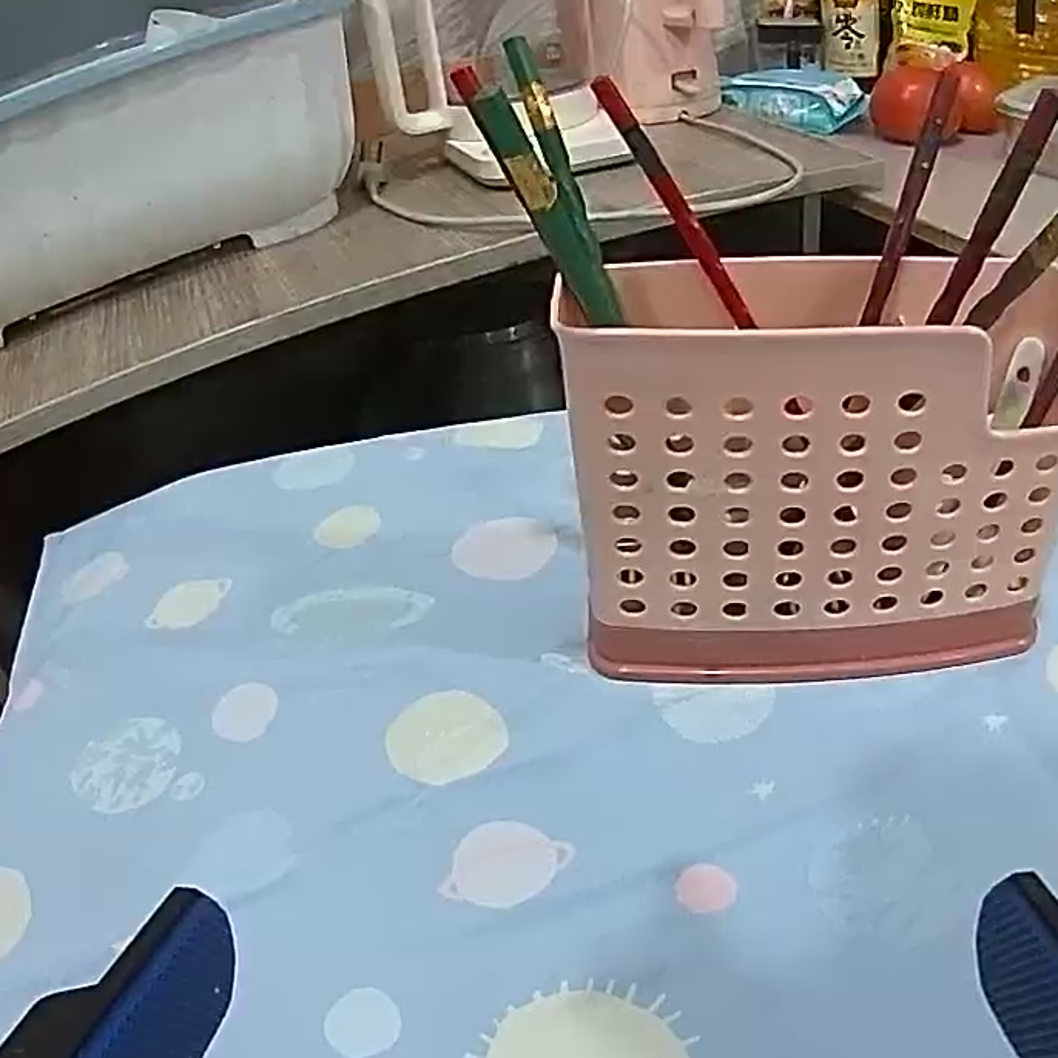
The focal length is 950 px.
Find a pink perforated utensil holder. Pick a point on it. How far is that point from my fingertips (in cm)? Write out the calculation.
Where the fingertips would meet: pixel (595, 860), depth ≈ 13.1 cm
Pink perforated utensil holder: pixel (796, 492), depth ≈ 31.3 cm
Ahead = object depth − fingertip depth = 31.3 − 13.1 = 18.2 cm
Right of the fingertips ≈ 6.7 cm
Down from the fingertips ≈ -7.5 cm
Straight-line distance = √(ahead² + right² + down²) = √(18.2² + 6.7² + (-7.5)²) = 20.8 cm
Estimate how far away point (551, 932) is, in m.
0.291
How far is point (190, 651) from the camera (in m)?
0.405
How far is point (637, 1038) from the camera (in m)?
0.262
